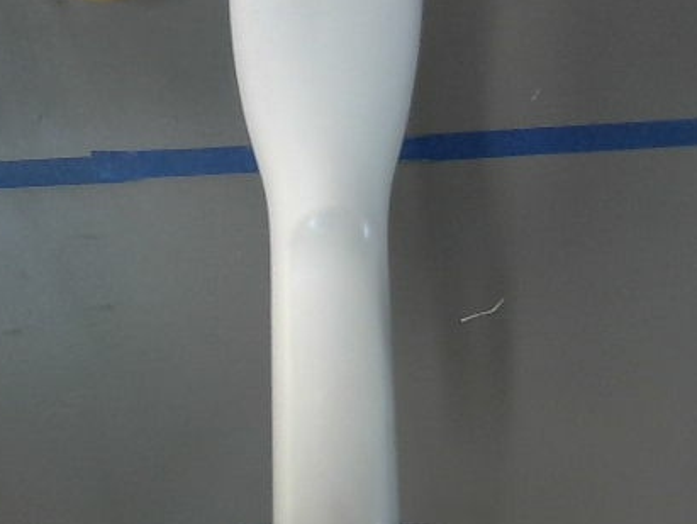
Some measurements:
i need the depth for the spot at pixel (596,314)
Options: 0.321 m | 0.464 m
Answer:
0.321 m
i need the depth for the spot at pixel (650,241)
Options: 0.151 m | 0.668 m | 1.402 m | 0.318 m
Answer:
0.318 m
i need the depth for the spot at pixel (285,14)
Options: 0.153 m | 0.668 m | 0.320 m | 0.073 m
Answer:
0.153 m
